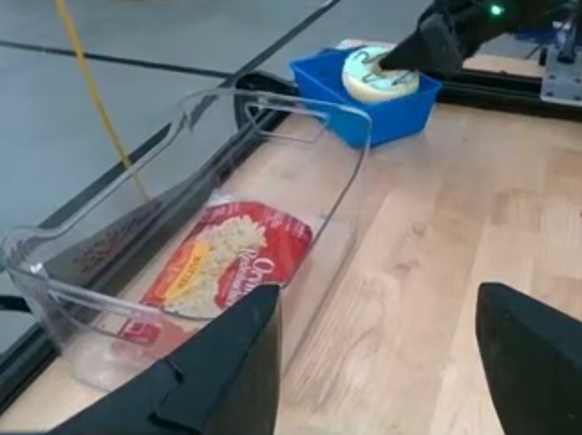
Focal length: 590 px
Query: Along the gripper's forward direction, how far do the fingertips have left to the red food packet?
Result: Estimated 32cm.
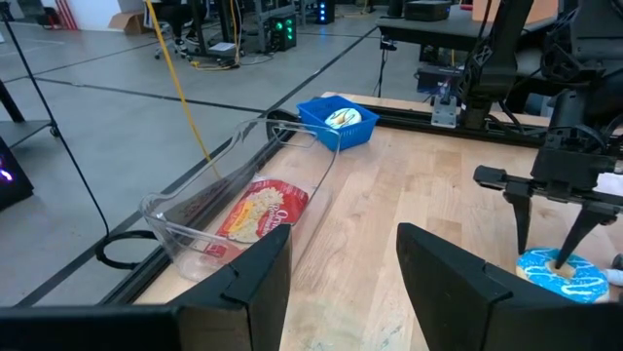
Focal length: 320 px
Query: Along the gripper's forward direction, how far do the fingertips have left to the red food packet?
Result: Estimated 32cm.
